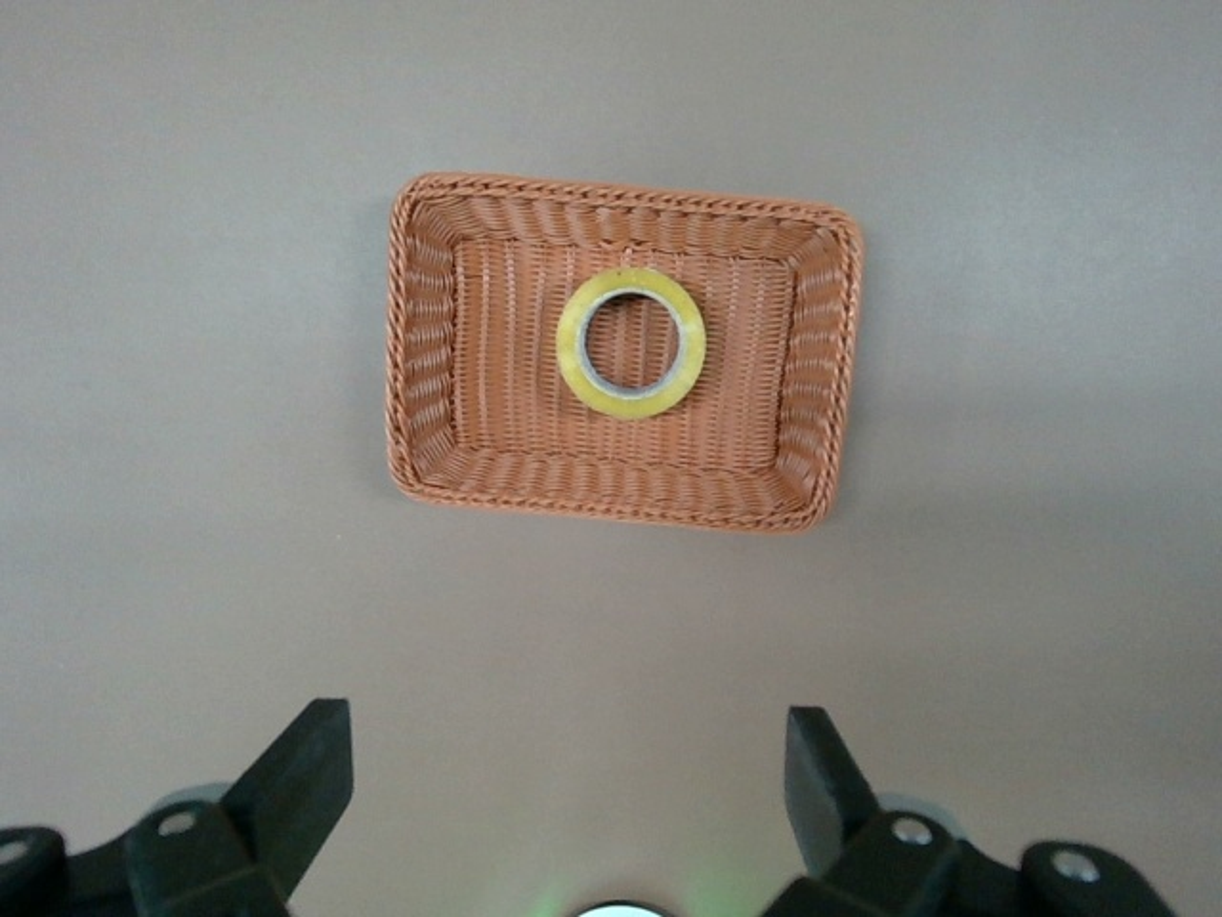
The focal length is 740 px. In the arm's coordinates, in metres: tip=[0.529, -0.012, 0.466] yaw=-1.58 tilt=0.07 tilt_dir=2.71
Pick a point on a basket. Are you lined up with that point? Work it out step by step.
Basket: pixel (623, 507)
Where the gripper would land: (621, 456)
Gap right in the image ~ 0.002 m
Gap up in the image ~ -0.032 m
Image right, in the arm's axes = (cos(yaw), sin(yaw)) = (cos(-1.58), sin(-1.58)) = (-0.009, -1.000)
Image up, in the arm's axes = (-sin(yaw), cos(yaw)) = (1.000, -0.009)
Move = gap right * image right + gap up * image up = 0.002 * (-0.009, -1.000) + (-0.032) * (1.000, -0.009) = (-0.032, -0.002) m
Goal = tip + move = (0.529, -0.012) + (-0.032, -0.002) = (0.497, -0.014) m
Distance to move = sqrt((-0.032)**2 + (-0.002)**2) = 0.032 m
Lined up (within 0.02 m)? 0.032 >= 0.02, so no
